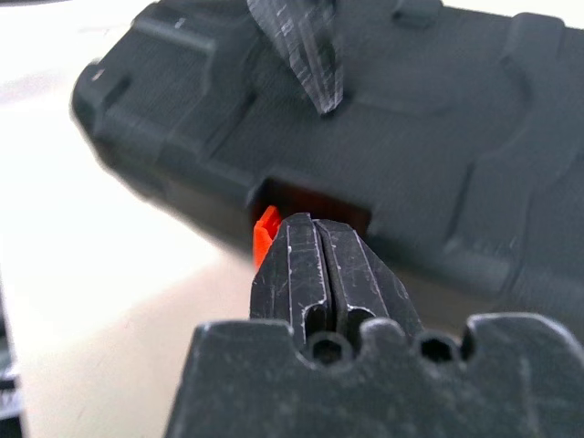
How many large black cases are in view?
One

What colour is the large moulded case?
Black

What's the distance to the spot at pixel 370,328 from the camera position? Roughly is fine. Write numbers in words.
Five centimetres

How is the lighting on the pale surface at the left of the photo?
It is very bright and looks washed out.

What's the z-distance of the small orange latch at 264,234 from the camera? Roughly is fine. Write numbers in words.
Eleven centimetres

